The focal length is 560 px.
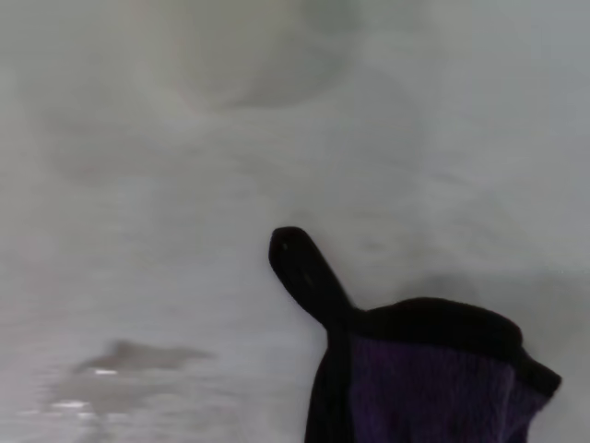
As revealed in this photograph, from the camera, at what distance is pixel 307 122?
0.216 metres

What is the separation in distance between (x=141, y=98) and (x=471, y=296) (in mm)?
145

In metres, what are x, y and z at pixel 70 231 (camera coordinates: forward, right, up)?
(0.201, -0.082, -0.003)

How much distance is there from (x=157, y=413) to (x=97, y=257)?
61 millimetres

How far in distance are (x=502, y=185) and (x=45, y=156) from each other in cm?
17.1

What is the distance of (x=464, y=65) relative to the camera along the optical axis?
21.7cm

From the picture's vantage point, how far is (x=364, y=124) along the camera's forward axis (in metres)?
0.219

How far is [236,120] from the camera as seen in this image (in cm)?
21.3

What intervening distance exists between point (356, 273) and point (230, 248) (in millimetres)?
48

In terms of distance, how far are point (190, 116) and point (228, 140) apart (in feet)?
0.054

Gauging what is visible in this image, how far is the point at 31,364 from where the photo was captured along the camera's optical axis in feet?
0.660

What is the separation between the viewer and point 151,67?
0.207 metres

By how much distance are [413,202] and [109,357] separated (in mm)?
127

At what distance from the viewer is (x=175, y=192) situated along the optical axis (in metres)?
0.204

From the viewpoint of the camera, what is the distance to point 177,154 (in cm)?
20.6

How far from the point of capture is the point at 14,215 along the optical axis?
19.7 cm

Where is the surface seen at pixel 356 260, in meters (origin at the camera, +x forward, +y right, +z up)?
(0.212, 0.021, -0.014)

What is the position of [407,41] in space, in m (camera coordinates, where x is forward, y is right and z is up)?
(0.218, 0.041, 0.070)
